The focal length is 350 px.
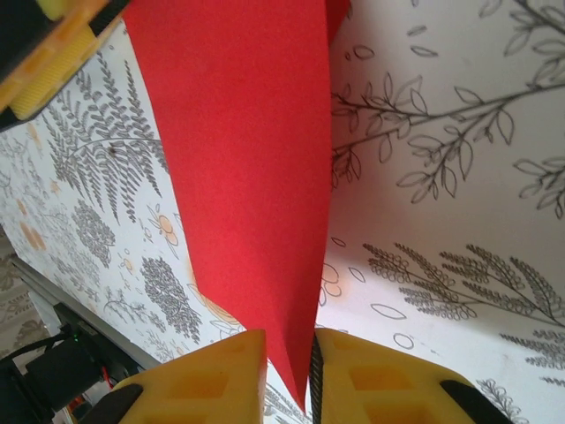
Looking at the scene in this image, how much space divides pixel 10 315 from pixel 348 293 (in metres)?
0.724

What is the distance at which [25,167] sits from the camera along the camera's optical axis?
0.984 ft

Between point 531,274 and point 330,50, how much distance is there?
0.071m

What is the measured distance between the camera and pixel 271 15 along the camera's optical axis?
83mm

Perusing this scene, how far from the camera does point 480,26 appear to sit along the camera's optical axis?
0.215 ft

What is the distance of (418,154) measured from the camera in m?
0.083

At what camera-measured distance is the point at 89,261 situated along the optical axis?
11.60 inches

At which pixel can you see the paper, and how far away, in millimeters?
(247, 159), 111 millimeters

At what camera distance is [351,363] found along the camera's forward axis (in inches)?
2.75

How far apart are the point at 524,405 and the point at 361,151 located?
0.269 ft

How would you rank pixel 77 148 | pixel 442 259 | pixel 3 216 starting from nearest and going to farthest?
pixel 442 259 < pixel 77 148 < pixel 3 216

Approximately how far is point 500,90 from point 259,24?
5.8 centimetres

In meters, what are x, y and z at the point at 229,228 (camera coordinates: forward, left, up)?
(0.135, 0.022, -0.007)

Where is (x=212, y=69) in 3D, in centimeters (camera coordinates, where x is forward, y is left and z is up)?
(10.5, 2.2, 4.3)

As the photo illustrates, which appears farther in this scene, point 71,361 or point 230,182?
point 71,361

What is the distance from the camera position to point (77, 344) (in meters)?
0.386

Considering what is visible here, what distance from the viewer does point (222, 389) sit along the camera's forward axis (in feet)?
0.221

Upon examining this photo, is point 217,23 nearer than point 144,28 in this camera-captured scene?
Yes
